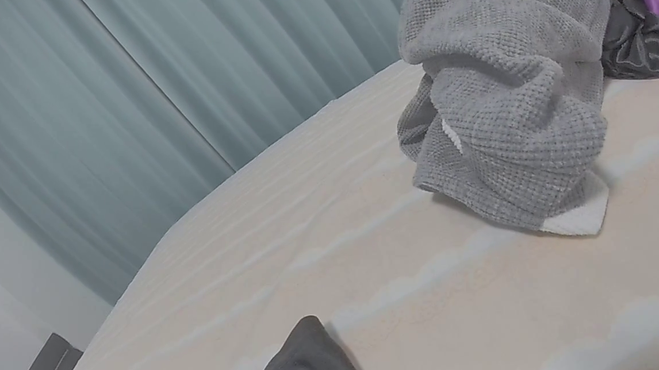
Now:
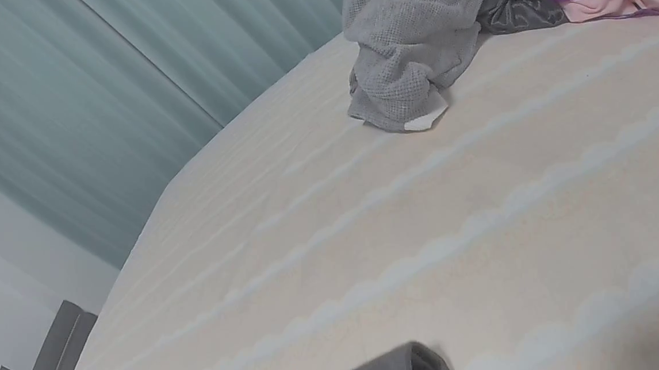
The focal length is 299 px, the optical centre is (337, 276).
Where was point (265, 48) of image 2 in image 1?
[286, 94]
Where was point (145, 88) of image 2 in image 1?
[157, 122]
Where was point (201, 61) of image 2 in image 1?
[217, 100]
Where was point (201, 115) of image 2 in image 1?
[213, 156]
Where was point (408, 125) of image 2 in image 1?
[552, 223]
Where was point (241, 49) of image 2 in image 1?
[260, 91]
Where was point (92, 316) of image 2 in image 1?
[79, 352]
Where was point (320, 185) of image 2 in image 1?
[356, 314]
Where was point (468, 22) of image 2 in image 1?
[596, 52]
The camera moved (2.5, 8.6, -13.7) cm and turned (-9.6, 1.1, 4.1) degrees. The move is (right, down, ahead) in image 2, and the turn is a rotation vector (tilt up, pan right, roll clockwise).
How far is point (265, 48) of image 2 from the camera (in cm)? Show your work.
Same point in image 1: (286, 94)
Lens distortion: too large to triangulate
Depth by eye ≈ 112.3 cm
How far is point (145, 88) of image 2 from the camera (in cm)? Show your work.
Same point in image 1: (157, 122)
Lens distortion: too large to triangulate
Depth by eye ≈ 118.0 cm
